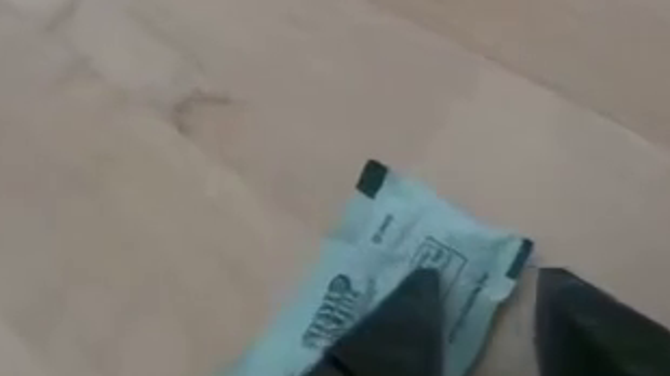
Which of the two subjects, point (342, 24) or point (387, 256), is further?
point (342, 24)

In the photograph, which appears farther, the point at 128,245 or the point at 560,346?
the point at 128,245

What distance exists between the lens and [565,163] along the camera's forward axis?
0.332 feet

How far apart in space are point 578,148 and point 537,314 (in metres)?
0.026

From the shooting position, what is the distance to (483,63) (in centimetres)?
11.3

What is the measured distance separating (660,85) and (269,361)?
0.072m

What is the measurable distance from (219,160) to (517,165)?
0.048m

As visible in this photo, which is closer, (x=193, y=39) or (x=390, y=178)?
(x=390, y=178)

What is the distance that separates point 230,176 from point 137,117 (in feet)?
0.080

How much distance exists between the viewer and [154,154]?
0.403 ft

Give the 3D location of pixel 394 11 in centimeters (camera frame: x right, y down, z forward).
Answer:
(1.1, -3.1, 12.2)

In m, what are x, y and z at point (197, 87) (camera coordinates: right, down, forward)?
(-0.024, -0.018, 0.128)

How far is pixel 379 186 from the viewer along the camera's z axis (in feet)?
0.351

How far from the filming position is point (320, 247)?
0.106 meters

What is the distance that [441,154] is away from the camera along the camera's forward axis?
0.347 ft

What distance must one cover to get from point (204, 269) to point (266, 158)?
0.065 feet

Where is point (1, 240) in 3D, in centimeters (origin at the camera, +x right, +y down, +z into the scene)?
(-5.6, 0.9, 12.6)

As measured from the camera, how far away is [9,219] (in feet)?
0.418

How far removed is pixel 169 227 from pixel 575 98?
6.7cm

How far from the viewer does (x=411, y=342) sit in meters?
0.078

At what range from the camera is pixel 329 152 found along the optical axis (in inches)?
4.39
